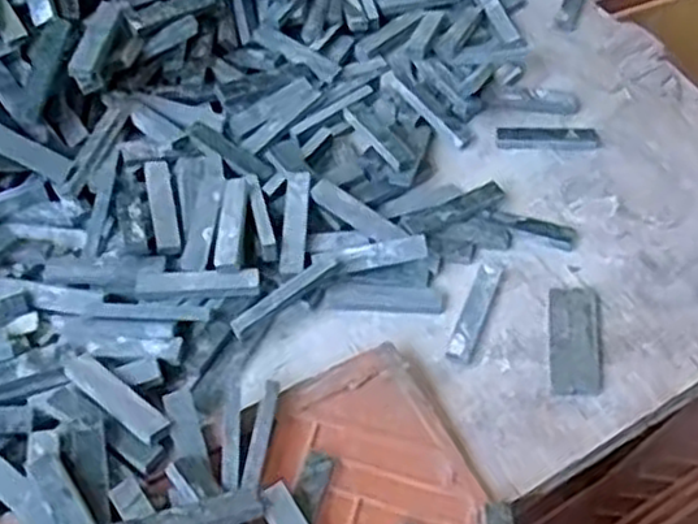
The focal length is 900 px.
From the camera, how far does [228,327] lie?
470mm

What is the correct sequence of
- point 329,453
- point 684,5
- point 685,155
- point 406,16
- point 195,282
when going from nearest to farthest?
1. point 329,453
2. point 195,282
3. point 685,155
4. point 406,16
5. point 684,5

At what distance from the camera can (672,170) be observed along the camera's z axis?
21.05 inches

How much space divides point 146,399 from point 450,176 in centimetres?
22.7

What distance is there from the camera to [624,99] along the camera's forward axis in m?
0.576

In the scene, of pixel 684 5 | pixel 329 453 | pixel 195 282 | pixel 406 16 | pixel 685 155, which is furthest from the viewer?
pixel 684 5

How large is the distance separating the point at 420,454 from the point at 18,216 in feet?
0.867

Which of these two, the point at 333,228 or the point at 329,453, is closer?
the point at 329,453

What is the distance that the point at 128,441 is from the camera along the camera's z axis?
41.8 centimetres

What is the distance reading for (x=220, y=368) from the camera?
1.527 feet

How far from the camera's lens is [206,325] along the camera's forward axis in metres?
0.468

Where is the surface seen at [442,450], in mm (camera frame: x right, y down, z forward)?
(44, 89, 428)

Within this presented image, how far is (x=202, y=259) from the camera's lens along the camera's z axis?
19.16 inches

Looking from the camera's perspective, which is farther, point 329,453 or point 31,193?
point 31,193

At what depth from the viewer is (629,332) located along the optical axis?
1.541 feet

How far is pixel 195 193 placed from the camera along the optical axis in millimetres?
510

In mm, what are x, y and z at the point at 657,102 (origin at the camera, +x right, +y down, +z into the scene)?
(199, -103, 573)

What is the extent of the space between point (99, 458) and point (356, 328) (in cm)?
14.7

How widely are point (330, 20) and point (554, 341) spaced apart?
0.887 feet

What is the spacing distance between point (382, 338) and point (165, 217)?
0.136 m

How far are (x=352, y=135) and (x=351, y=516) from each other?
9.39 inches

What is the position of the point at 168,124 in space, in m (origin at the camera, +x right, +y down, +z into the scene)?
(-0.106, -0.081, 0.533)

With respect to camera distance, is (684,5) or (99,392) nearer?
(99,392)
